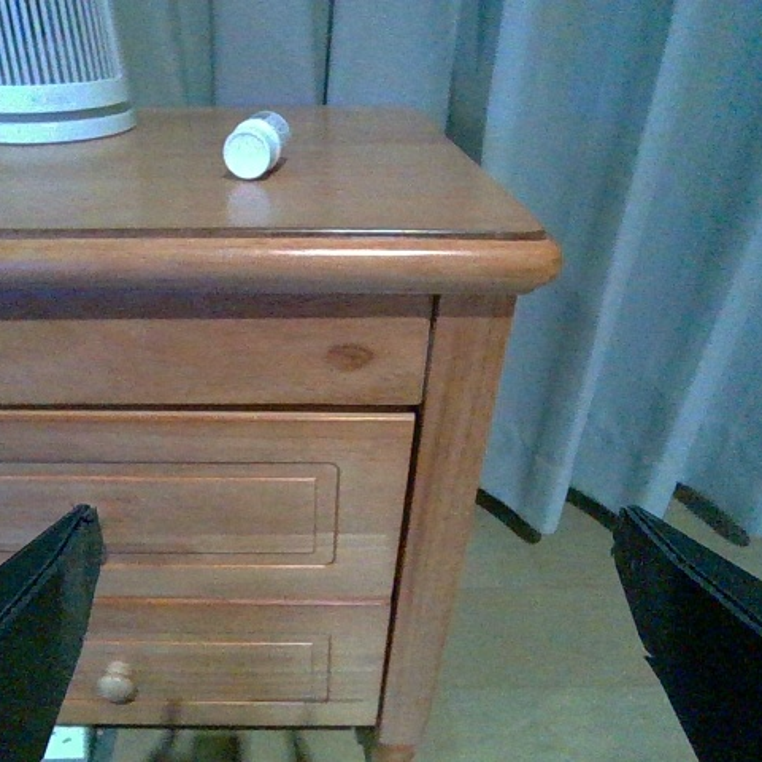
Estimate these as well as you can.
The distance from the gripper fingertips to the honey-coloured wooden nightstand is what? (Unit: cm) Answer: 22.2cm.
Determine the axial distance between the fingertips and the drawer at 250,507. (Unit: cm) Answer: 20.8cm.
How big is the sideways gap from the hand to the drawer at 250,507, and which way? (Unit: cm) Answer: Left: 3.9cm.
